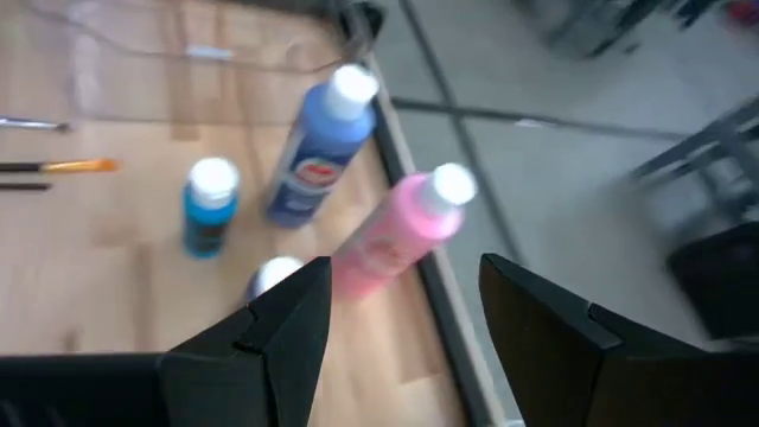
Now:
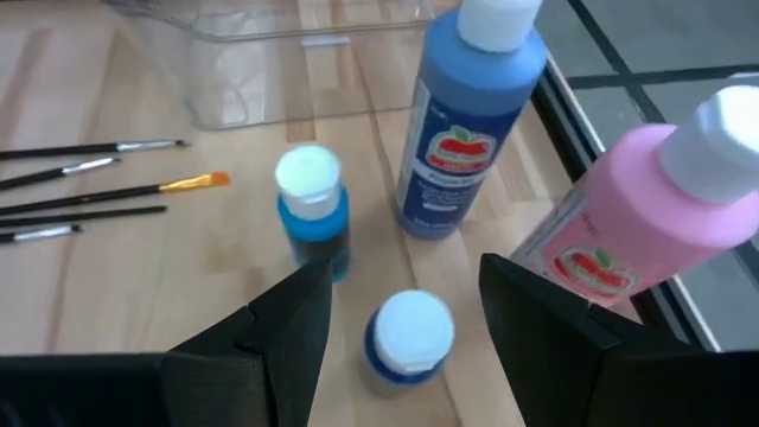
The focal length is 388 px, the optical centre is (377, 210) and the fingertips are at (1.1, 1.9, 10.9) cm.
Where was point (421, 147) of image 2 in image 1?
[292, 167]
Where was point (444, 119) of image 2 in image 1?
[309, 151]
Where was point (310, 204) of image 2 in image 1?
[213, 200]
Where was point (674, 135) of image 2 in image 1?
[422, 185]
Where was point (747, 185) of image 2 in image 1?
[450, 210]
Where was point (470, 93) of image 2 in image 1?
[327, 141]
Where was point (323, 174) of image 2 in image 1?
[227, 180]
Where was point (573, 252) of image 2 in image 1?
[378, 240]
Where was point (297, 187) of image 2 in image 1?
[207, 187]
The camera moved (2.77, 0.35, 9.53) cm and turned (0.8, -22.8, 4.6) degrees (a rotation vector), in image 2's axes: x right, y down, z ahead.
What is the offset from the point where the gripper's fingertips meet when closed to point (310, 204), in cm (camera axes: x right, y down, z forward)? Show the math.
Same point in image 1: (213, 200)
Lens distortion: small
With the camera's turn undone = (213, 200) rotated by (-0.8, 22.8, -4.6) degrees = (376, 212)
Disparity in x = 376 - 310 = 66 px
Pixels from centre = 376 - 377 = -1 px
Depth = (focal length * move right - pixels from centre * move ahead) / disparity = (388 * 2.77 - (-1) * 9.53) / 66 = (1074.76 - (-9.53)) / 66 = 1084.29 / 66 = 16.4 cm
Right of the camera = (x - centre x) * depth / focal length = (310 - 377) * 16.4 / 388 = -2.8 cm
Down from the camera = (y - centre y) * depth / focal length = (204 - 210) * 16.4 / 388 = -0.3 cm
Offset = (right, down, depth) - fingertips = (-2.8, -0.3, 16.4) - (1.1, 1.9, 10.9) = (-3.9, -2.2, 5.5) cm
Is that point where the fingertips would close? no
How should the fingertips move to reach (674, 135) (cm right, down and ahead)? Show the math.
Same point in image 1: (422, 185)
Lens distortion: small
With the camera's turn undone = (422, 185) rotated by (-0.8, 22.8, -4.6) degrees = (593, 177)
Disparity in x = 593 - 674 = -81 px
Pixels from centre = 593 - 377 = 216 px
Depth = (focal length * move right - pixels from centre * move ahead) / disparity = (388 * 2.77 - 216 * 9.53) / (-81) = (1074.76 - 2058.48) / (-81) = -983.72 / (-81) = 12.1 cm
Right of the camera: about 9.4 cm
Down from the camera: about -2.4 cm
Offset = (right, down, depth) - fingertips = (9.4, -2.4, 12.1) - (1.1, 1.9, 10.9) = (8.3, -4.3, 1.2) cm
Is that point where the fingertips would close? no
